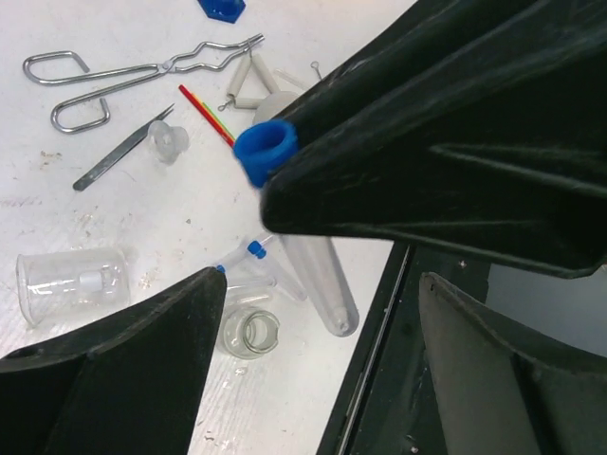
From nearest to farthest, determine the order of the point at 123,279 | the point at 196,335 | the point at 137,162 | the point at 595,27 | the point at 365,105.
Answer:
the point at 595,27 < the point at 365,105 < the point at 196,335 < the point at 123,279 < the point at 137,162

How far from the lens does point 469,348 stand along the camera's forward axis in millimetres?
93

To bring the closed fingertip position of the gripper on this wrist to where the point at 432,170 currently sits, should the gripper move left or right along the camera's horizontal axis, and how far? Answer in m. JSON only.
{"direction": "right", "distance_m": 0.020}

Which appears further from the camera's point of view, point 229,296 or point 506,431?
point 229,296

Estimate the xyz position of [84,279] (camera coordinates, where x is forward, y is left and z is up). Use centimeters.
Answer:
(35.7, 18.3, -4.4)

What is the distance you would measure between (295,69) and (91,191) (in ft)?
0.89

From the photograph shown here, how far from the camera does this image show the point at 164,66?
17.08 inches

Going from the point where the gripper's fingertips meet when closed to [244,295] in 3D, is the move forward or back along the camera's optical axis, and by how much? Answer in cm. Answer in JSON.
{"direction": "forward", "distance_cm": 26.5}

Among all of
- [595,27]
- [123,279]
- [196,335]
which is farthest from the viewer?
[123,279]

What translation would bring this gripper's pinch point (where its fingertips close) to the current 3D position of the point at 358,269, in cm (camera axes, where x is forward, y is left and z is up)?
(32.8, -5.9, -3.1)

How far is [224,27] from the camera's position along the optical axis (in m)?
0.48

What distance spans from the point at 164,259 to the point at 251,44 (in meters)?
0.27

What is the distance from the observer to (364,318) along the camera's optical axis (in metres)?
0.47

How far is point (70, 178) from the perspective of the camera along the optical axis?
0.38m

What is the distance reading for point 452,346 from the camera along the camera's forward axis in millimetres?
106

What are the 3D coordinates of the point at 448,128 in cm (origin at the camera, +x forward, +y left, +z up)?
(7.3, -2.6, 1.8)

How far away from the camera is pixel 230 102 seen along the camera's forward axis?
1.499 ft

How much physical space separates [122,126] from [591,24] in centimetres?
41.2

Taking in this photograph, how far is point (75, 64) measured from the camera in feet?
1.31

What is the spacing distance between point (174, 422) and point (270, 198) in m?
0.07

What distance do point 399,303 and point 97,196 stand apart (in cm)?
34.4

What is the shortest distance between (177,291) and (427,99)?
8.4 cm

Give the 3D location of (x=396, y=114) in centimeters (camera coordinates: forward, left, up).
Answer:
(7.3, -1.7, 2.0)

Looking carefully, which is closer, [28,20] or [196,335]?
[196,335]

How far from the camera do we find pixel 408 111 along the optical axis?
0.07 metres

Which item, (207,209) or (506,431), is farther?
(207,209)

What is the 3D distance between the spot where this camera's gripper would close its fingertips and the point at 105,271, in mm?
279
